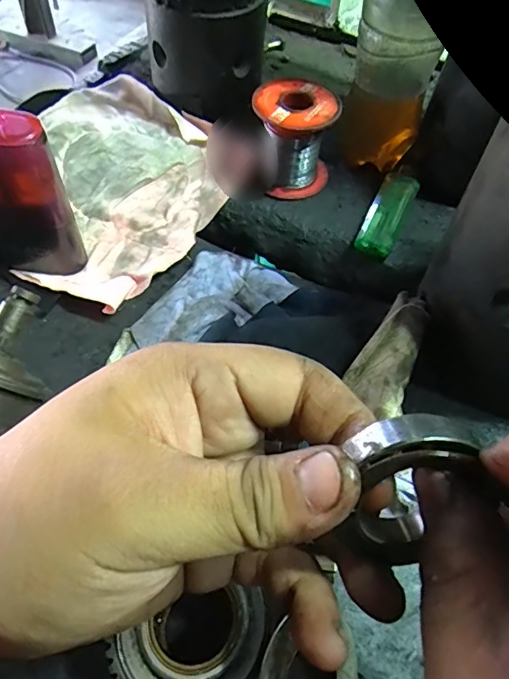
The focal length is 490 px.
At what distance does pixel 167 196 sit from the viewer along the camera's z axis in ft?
1.014

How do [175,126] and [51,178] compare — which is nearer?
[51,178]

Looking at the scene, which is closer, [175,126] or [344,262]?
[344,262]

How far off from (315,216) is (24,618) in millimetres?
275

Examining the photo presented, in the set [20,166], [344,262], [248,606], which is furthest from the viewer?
[344,262]

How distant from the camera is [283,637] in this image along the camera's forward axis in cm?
16.6

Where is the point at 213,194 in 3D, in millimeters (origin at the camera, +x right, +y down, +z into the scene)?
(-27, -96, 324)

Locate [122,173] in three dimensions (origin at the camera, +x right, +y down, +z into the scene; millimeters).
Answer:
(-84, -105, 311)

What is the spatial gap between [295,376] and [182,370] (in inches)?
1.16

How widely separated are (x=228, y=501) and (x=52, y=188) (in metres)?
0.192

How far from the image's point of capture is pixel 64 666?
0.599ft

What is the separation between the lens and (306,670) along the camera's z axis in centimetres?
18.9

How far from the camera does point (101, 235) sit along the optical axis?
295 mm

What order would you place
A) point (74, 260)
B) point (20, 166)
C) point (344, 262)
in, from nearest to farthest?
1. point (20, 166)
2. point (74, 260)
3. point (344, 262)

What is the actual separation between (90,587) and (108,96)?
0.358m

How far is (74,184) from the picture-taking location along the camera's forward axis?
305 millimetres

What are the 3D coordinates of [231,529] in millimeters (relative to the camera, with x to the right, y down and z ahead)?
(-5, 40, 103)

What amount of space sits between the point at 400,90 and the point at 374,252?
96 millimetres

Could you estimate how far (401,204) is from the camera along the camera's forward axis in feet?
1.025

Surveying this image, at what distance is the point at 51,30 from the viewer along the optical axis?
7.713 ft

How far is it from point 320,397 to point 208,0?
0.258 meters

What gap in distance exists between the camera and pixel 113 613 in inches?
3.89

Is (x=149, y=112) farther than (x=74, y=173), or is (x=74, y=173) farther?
(x=149, y=112)
